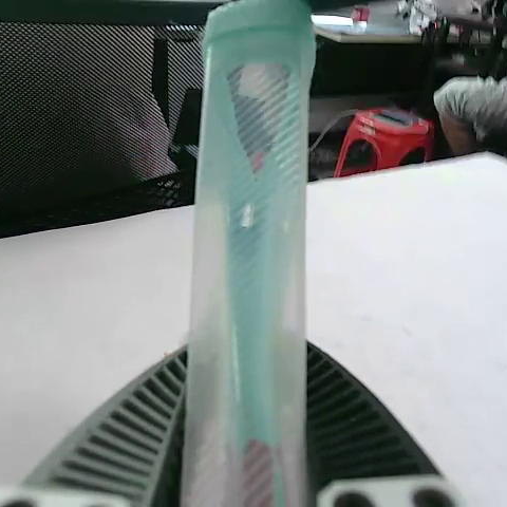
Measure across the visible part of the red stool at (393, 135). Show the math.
Physical span ≈ 35.2 cm
Opposite edges: (342, 145), (432, 129)
Span in the image = √((432 - 342)² + (145 - 129)²) = 91 px
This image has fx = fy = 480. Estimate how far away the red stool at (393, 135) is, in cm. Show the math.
Depth = focal length × physical span / span in the image = 480 × 35.2 / 91 = 185.7 cm
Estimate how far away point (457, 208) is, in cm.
60.4
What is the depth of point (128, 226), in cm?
51.7
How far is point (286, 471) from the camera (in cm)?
12.9
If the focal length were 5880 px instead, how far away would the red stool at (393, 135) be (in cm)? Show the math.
Depth = focal length × physical span / span in the image = 5880 × 35.2 / 91 = 2274.5 cm
